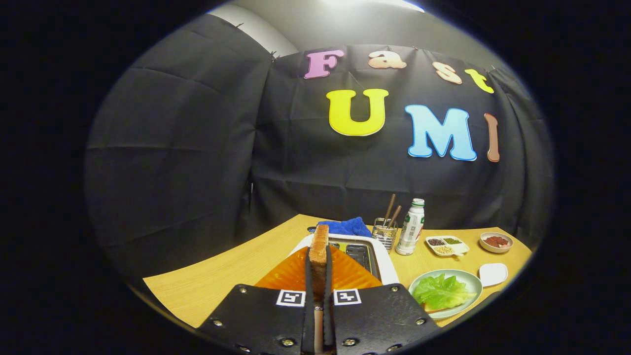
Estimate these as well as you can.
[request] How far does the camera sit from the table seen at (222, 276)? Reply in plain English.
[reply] In this image, the depth of the table seen at (222, 276) is roughly 27.4 cm.
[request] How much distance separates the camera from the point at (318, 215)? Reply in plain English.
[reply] The range from the camera to the point at (318, 215) is 81.2 cm.
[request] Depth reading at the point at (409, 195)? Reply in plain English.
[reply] Relative to the camera, the point at (409, 195) sits at a depth of 63.4 cm.
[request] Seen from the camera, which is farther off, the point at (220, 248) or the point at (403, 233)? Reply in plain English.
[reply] As for the point at (220, 248) and the point at (403, 233), the farther away is the point at (220, 248).
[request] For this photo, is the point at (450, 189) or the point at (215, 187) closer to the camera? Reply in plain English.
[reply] Of the point at (450, 189) and the point at (215, 187), the lower depth value goes to the point at (450, 189).
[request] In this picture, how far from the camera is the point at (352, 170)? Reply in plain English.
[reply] From where the picture was taken, the point at (352, 170) is about 73.7 cm away.
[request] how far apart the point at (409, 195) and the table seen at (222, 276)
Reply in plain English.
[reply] From the point at (409, 195) to the table seen at (222, 276) it is 75.4 cm.
